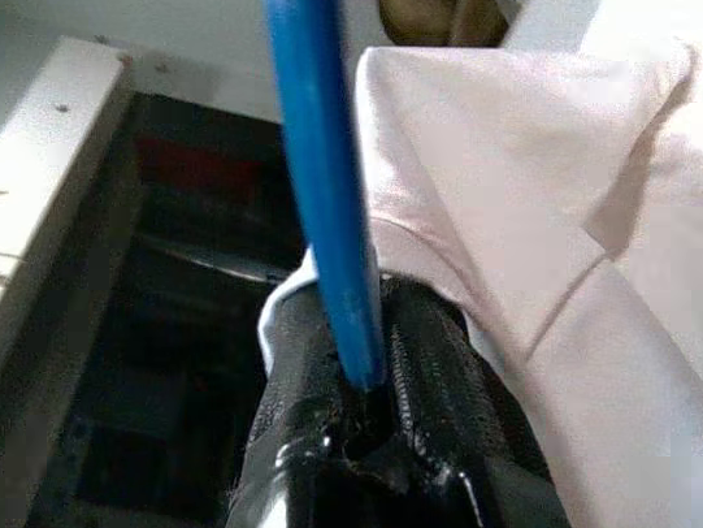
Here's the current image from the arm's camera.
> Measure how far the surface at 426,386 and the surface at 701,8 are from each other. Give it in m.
I'd say 0.300 meters.
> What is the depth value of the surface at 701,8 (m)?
0.268 meters.
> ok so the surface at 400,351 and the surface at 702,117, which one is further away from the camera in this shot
The surface at 702,117, by depth.
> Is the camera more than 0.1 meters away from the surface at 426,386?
nope
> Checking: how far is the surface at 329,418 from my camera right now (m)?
The camera is 0.060 meters from the surface at 329,418.
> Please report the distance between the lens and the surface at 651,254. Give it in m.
Close to 0.232 meters.
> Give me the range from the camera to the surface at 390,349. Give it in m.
The camera is 0.068 meters from the surface at 390,349.
